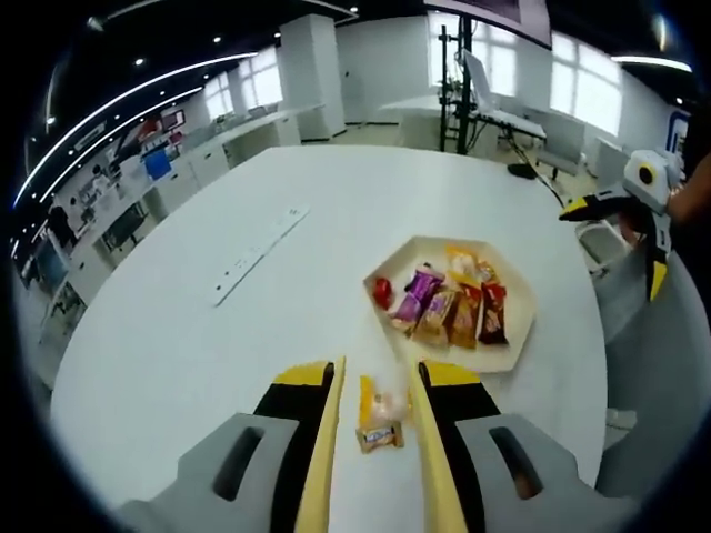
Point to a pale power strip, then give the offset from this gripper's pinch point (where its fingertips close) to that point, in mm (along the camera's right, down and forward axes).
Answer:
(260, 239), offset (-218, -98, 299)

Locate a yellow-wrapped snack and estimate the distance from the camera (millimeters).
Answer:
(380, 415), 181 millimeters

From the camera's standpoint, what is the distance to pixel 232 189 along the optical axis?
0.65m

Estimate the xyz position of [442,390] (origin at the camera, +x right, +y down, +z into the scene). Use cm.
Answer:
(2.6, 4.7, 7.5)

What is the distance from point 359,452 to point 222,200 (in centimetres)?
72.5

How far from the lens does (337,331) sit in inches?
10.74

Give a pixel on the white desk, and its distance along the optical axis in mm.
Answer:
(222, 366), 235 mm

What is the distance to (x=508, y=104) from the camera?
113.14 inches

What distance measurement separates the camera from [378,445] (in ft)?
0.55

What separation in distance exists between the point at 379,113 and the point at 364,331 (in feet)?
15.54

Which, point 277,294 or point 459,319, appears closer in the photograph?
point 459,319

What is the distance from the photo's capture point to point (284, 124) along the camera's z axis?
94.73 inches

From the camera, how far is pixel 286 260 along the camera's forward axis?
0.37m

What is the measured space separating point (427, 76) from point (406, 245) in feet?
14.47

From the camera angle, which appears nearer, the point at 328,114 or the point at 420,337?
the point at 420,337

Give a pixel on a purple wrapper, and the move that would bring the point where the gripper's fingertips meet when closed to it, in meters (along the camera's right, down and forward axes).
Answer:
(420, 291), offset (0.058, -0.018, 0.143)

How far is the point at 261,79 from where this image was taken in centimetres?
358.1

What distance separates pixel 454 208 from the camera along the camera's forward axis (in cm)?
44.8

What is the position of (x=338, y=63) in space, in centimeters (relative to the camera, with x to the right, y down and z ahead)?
(-63.4, -364.8, 309.8)

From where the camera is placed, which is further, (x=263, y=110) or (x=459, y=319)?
(x=263, y=110)

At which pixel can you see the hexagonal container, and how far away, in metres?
(517, 344), 0.208 metres

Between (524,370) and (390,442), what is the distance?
0.17 m
